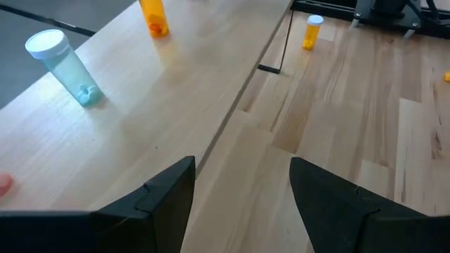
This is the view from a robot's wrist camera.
Q1. From the camera's view, which way would the orange bottle near (x=157, y=18) have to be slid to move it toward the gripper, left or right?
A1. right

Q2. Does a rightward nudge carry the orange bottle near (x=157, y=18) away from the centre or toward the centre of the image?
A2. toward the centre

Q3. Scanning the gripper left-to-right across the camera view, does it line up with the white cap near (x=47, y=44) before or after crossing where it is now?
A3. before

Q4. If an ultrasonic sensor beside the lens pinged both, which echo would return last: the orange bottle near (x=157, y=18) or the white cap near (x=47, y=44)?
A4. the orange bottle

Q5. Which image half, left or right, should the arm drop a lid in so it is on the other side from the white cap near (x=47, y=44)?
A5. right

